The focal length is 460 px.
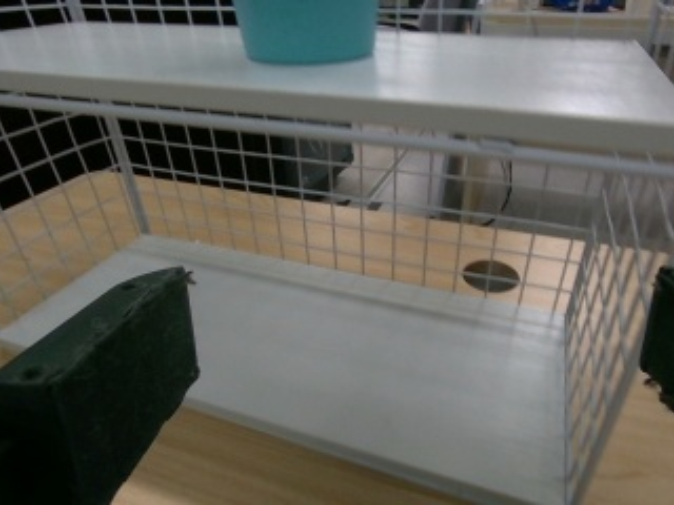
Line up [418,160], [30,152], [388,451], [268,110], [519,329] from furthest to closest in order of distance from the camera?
[418,160] > [30,152] > [519,329] > [388,451] > [268,110]

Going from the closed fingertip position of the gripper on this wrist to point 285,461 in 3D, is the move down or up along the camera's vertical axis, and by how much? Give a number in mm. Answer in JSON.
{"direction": "down", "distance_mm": 115}

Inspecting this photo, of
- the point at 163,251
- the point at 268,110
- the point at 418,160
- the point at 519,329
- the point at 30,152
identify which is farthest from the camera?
the point at 418,160

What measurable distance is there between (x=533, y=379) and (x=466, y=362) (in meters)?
0.04

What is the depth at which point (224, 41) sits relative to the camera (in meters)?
0.26

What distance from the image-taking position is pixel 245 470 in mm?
265

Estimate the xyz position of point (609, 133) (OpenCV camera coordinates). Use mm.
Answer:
(75, -33, 119)

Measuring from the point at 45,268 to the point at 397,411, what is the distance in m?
0.38

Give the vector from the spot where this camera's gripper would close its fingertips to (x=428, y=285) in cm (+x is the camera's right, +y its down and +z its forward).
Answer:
(6.1, 2.2, 28.4)

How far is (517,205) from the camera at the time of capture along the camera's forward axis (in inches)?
72.71

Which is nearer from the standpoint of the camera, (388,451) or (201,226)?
(388,451)

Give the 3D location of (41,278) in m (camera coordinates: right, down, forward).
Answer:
(-0.272, 0.024, 0.446)

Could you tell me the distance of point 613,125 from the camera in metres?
0.12

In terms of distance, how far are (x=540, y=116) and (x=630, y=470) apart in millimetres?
230

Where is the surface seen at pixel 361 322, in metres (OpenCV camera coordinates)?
(0.018, 0.052, 0.336)

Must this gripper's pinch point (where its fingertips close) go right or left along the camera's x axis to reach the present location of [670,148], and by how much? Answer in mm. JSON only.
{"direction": "right", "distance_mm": 70}

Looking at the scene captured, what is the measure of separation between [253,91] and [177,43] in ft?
0.44

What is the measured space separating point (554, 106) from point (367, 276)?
263mm

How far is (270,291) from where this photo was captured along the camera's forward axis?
37.7 cm

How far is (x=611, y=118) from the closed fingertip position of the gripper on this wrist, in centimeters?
7.1

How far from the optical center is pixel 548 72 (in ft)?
0.55

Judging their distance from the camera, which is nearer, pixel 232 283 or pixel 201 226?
pixel 232 283

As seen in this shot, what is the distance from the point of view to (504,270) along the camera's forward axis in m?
0.40

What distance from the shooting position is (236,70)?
188 mm

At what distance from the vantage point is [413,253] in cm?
44.4

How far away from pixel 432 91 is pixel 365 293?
233 millimetres

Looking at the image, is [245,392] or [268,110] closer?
[268,110]
